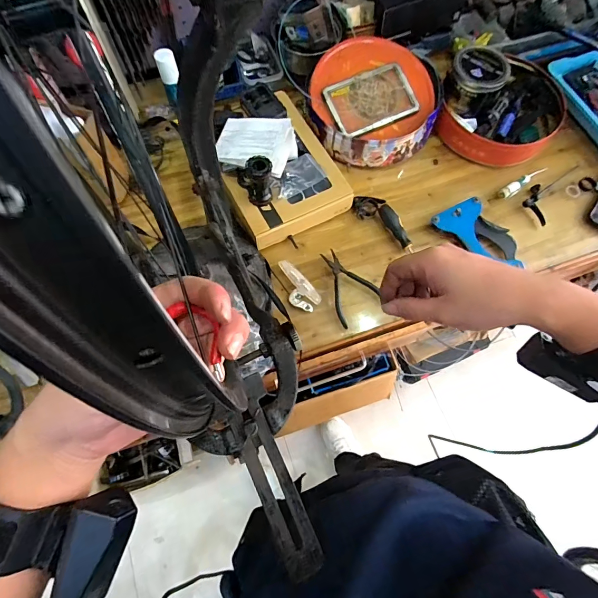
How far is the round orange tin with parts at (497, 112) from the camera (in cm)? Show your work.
Edges: (439, 113), (566, 113)
Physical size ≈ 28.2 cm
Size in pixels = 566 - 439 = 127 px
Focal length ≈ 370 px
Distance from the camera = focal length * physical size / size in pixels = 370 * 28.2 / 127 = 82.2 cm
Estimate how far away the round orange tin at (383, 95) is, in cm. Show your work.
Edges: (310, 101), (441, 101)
Physical size ≈ 29.0 cm
Size in pixels = 441 - 310 = 131 px
Distance from the camera = focal length * physical size / size in pixels = 370 * 29.0 / 131 = 81.9 cm
